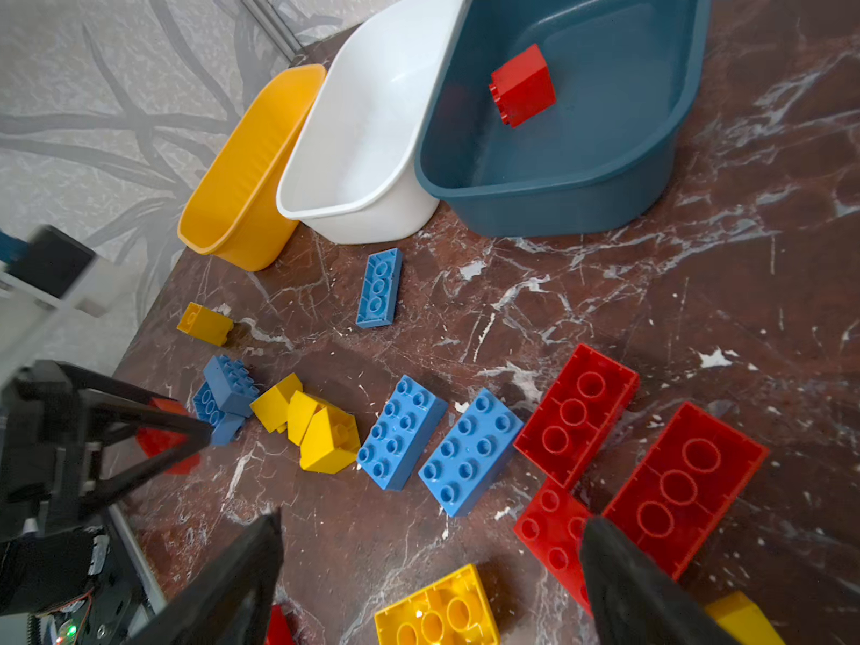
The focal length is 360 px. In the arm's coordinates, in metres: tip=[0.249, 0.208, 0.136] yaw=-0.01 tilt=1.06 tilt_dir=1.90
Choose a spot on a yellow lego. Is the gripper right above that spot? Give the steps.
Yellow lego: pixel (440, 611)
Going straight down, the gripper lands at: (535, 534)
Gap right in the image ≈ -0.054 m
Gap up in the image ≈ -0.032 m
Image right, in the arm's axes = (cos(yaw), sin(yaw)) = (cos(-0.01), sin(-0.01)) = (1.000, -0.010)
Image up, in the arm's axes = (-sin(yaw), cos(yaw)) = (0.010, 1.000)
Move = gap right × image right + gap up × image up = -0.054 × (1.000, -0.010) + (-0.032) × (0.010, 1.000) = (-0.054, -0.031) m
Target = tip + move = (0.249, 0.208) + (-0.054, -0.031) = (0.195, 0.177) m
Length of the move = √((-0.054)² + (-0.031)²) = 0.062 m
Lined up (within 0.02 m)? 0.062 ≥ 0.02, so no
